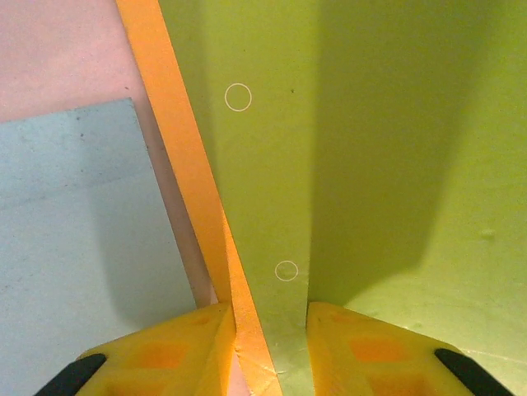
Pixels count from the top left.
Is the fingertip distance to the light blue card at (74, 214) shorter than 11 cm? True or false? true
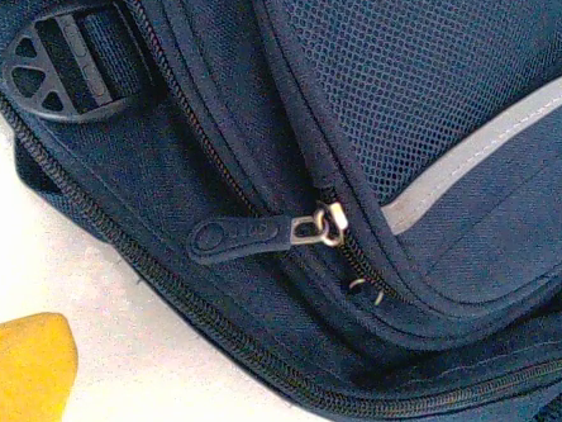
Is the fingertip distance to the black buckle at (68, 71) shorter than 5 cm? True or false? false
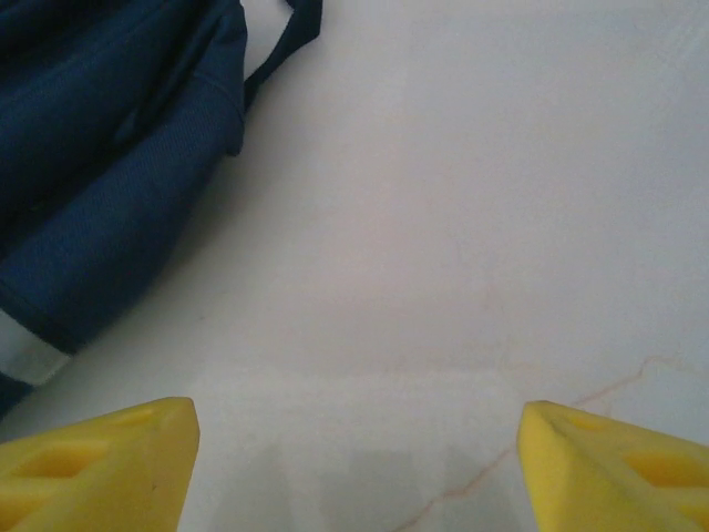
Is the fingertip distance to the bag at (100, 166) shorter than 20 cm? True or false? true
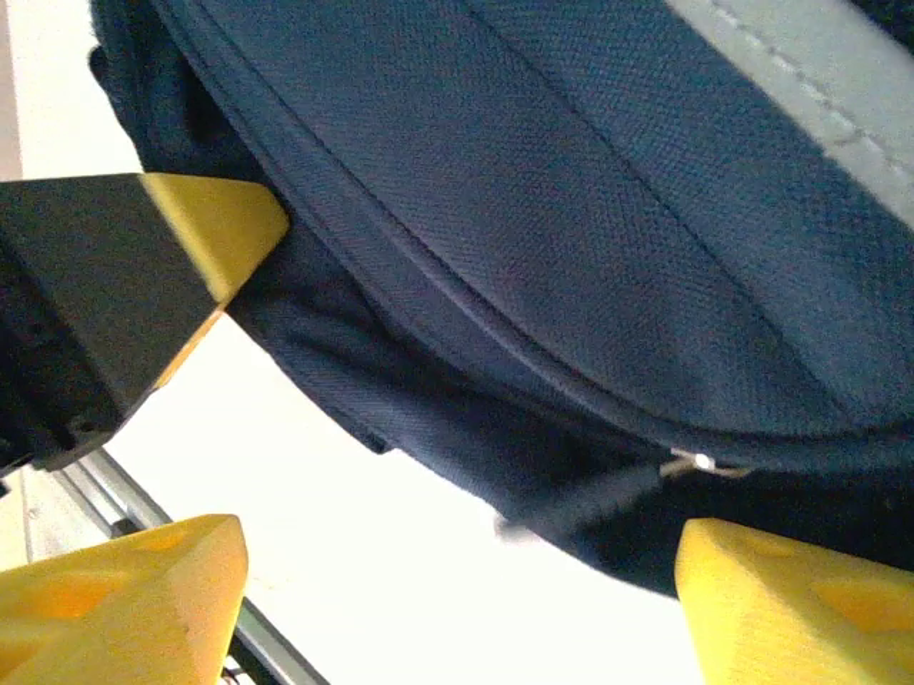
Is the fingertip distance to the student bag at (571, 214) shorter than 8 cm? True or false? true
